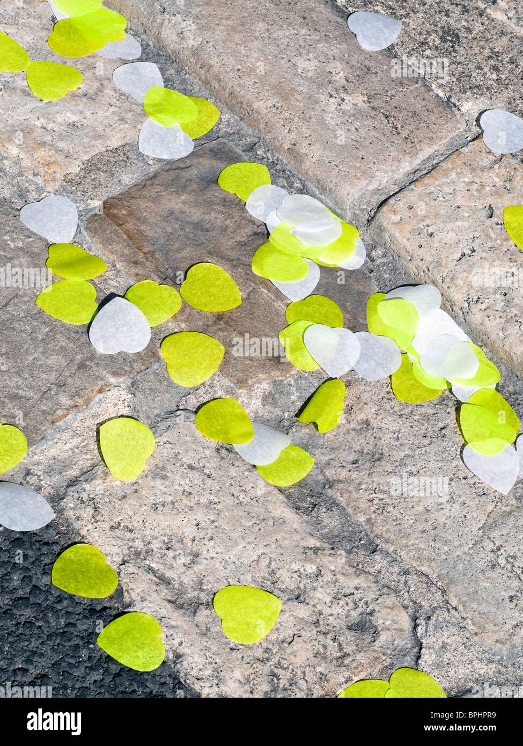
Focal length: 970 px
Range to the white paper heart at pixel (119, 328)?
782 mm.
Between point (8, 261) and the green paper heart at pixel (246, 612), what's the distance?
351 mm.
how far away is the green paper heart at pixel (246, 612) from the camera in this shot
689 mm.
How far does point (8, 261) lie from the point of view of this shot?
806 mm.
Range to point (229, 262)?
840 mm.
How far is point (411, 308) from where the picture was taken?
831 mm.
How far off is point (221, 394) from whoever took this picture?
779 mm.
